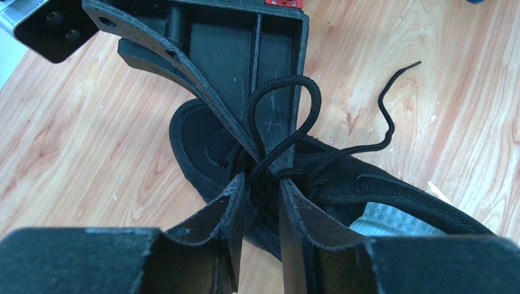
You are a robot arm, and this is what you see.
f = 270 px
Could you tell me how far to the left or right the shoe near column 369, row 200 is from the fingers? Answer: 6.1 cm right
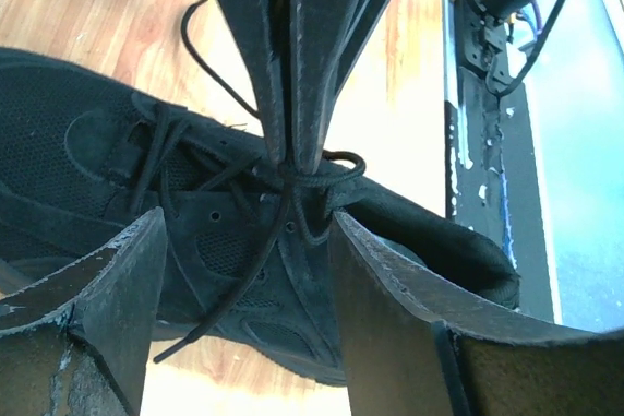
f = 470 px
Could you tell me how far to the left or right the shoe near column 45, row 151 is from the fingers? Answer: 7.5 cm left
